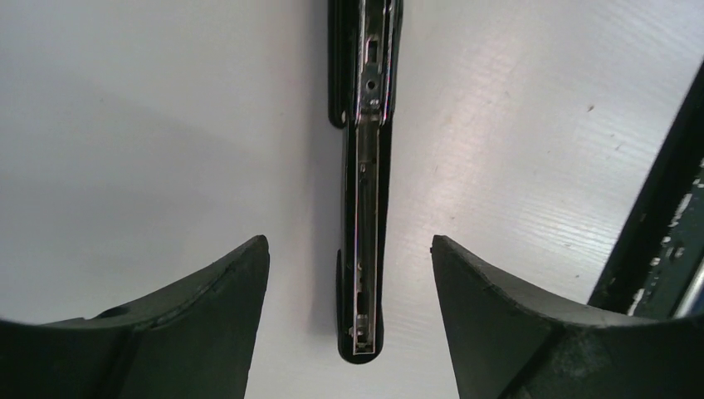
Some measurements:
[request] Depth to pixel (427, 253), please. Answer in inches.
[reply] It's roughly 9.3in from the lens.
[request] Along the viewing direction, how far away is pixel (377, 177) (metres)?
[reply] Its depth is about 0.194m.
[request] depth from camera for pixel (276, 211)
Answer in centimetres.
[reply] I'd estimate 20.9cm.
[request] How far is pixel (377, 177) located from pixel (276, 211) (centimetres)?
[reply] 6.3cm or so.
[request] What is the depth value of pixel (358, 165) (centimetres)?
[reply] The depth is 18.7cm.
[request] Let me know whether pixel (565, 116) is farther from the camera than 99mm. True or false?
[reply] True
